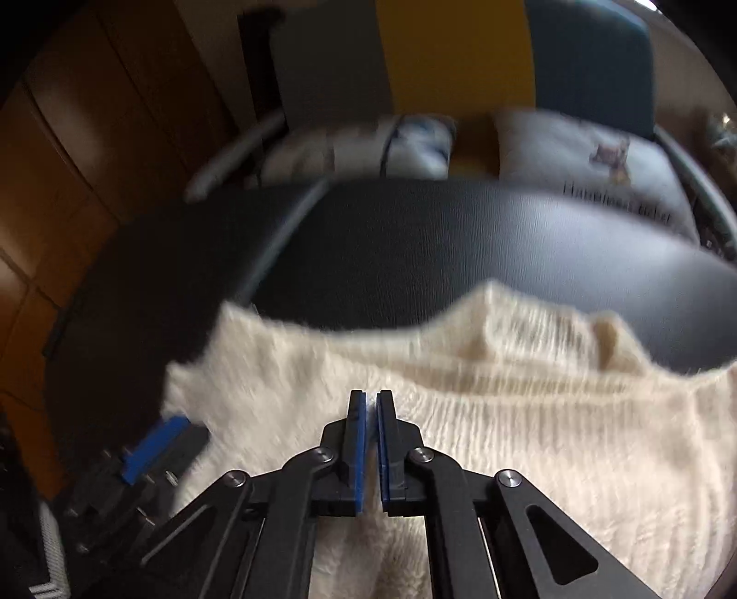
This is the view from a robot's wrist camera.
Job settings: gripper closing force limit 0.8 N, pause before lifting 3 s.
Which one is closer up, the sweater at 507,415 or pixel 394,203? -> sweater at 507,415
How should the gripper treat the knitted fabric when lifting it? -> Grip gently, avoid snagging the knit
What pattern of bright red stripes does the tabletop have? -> No red stripes; it's plain black
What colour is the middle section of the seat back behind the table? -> Mustard yellow
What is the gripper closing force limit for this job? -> The gripper closing force limit is 0.8 N.
